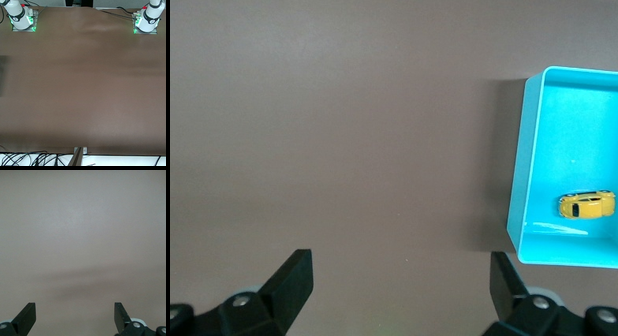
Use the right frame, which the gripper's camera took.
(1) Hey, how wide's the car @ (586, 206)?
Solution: Roughly 1.9 inches
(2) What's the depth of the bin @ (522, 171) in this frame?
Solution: Roughly 20.9 inches
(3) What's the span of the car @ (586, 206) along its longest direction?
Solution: Roughly 4.1 inches
